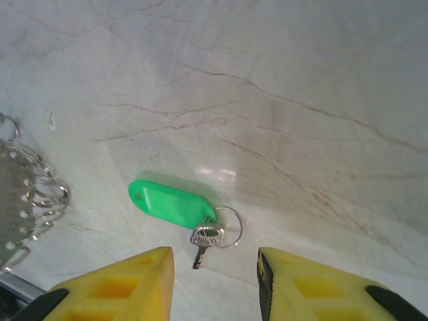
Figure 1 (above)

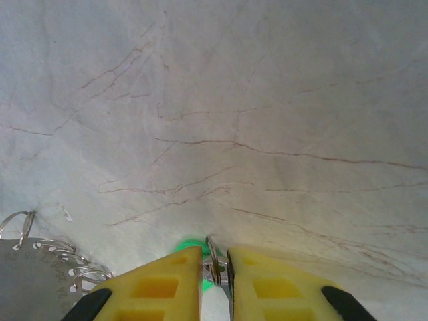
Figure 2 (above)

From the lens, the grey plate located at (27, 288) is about 13.9 centimeters away.
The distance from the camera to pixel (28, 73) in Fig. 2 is 9.9 centimeters.
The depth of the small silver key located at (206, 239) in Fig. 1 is 11.8 centimeters.
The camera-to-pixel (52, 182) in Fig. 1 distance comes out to 17.1 centimeters.
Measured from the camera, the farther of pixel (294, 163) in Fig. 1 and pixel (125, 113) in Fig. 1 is pixel (125, 113) in Fig. 1.
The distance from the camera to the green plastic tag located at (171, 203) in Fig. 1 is 12.2 centimeters.
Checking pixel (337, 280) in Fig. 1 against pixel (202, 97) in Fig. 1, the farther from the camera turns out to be pixel (202, 97) in Fig. 1.
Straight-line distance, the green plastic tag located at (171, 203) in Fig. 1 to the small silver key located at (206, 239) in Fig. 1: 2.3 centimeters.
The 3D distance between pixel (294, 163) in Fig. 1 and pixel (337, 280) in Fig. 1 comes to 4.0 centimeters.
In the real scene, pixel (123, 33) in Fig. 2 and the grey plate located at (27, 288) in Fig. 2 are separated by 14.4 centimeters, point to point.
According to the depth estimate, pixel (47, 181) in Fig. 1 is 17.2 centimeters from the camera.
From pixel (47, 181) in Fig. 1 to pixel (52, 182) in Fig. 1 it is 0.5 centimeters.
